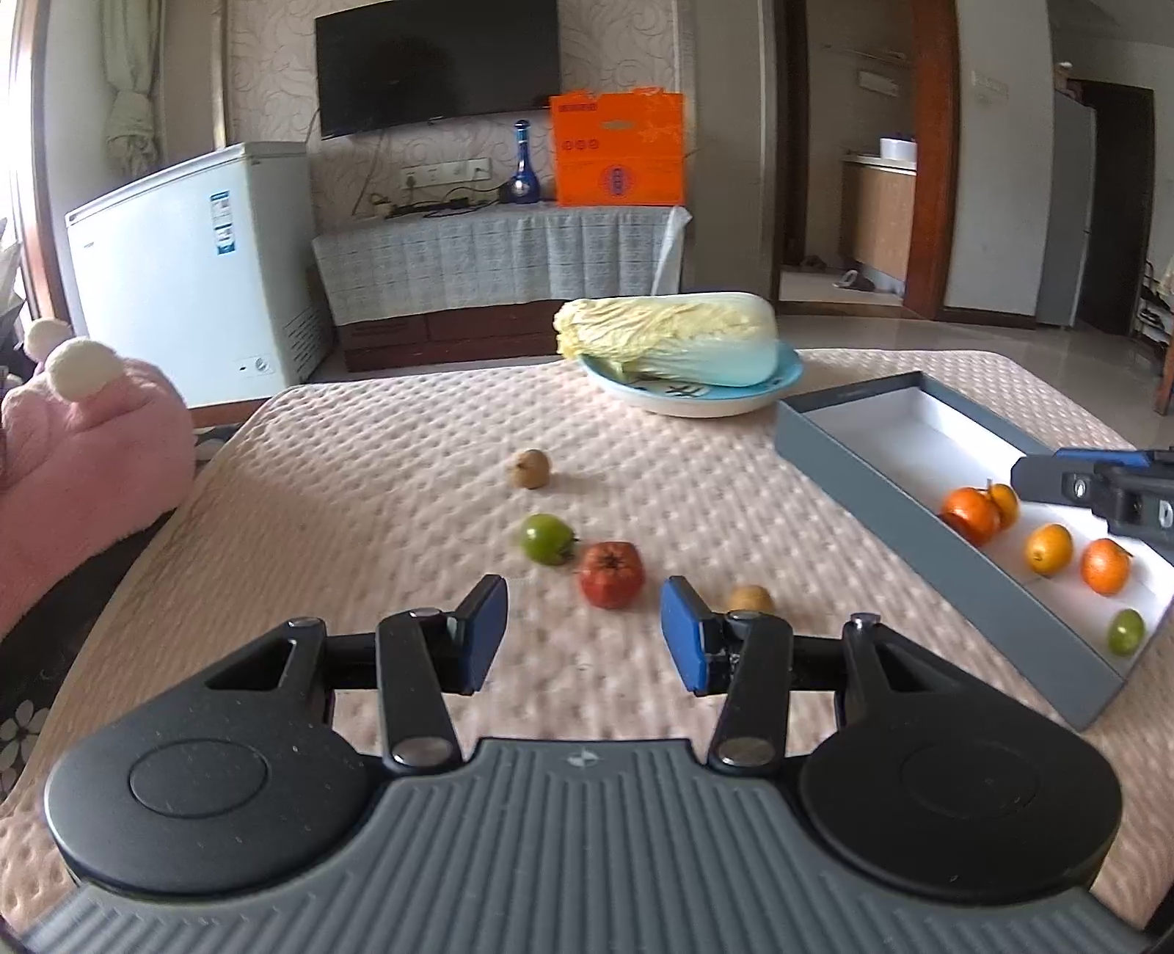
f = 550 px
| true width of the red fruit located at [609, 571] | 32 millimeters. |
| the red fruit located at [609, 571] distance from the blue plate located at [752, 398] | 215 millimeters. |
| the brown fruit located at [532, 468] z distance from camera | 358 millimeters. |
